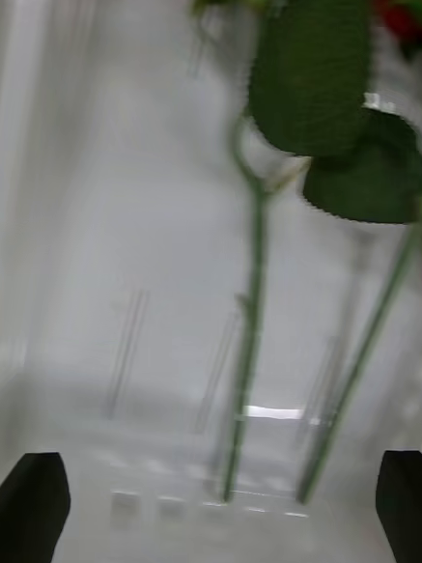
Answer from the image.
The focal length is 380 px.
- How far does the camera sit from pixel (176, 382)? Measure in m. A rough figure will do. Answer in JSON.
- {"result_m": 0.22}
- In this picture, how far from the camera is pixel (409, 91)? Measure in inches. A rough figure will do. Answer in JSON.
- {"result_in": 8}
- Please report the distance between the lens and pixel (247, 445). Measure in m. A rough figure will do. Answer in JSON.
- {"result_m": 0.23}
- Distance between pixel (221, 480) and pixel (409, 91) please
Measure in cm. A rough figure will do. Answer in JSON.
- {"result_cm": 25}
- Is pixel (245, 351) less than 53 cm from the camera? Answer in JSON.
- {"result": true}
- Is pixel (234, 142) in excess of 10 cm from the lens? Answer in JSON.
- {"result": true}
